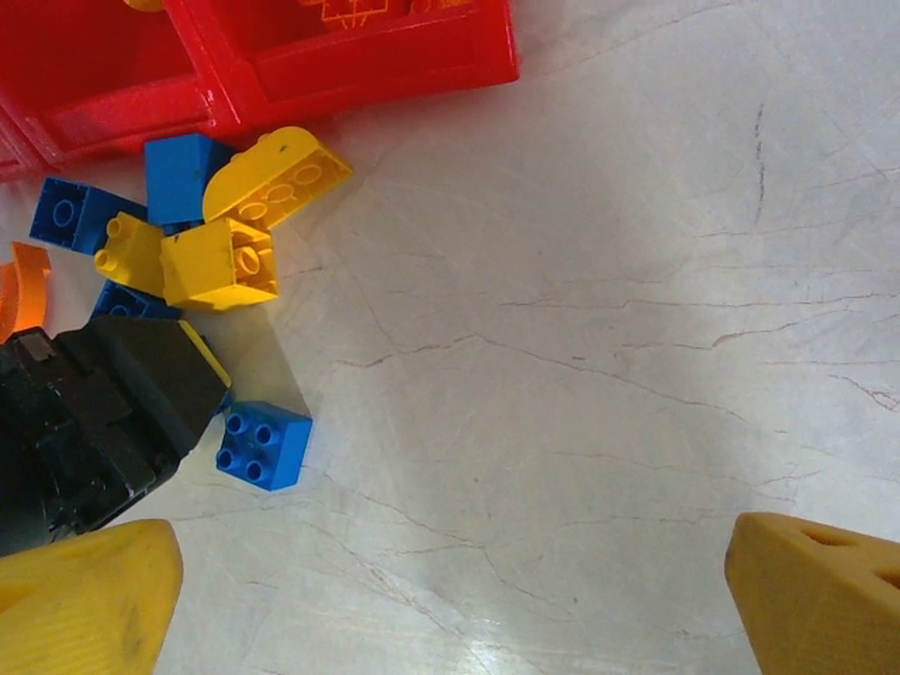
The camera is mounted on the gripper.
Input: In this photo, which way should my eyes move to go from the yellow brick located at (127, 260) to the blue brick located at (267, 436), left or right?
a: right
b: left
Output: a
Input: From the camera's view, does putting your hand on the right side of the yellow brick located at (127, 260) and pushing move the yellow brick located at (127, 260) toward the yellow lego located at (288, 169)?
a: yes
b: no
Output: b
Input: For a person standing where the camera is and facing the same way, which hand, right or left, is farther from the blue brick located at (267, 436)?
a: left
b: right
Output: b
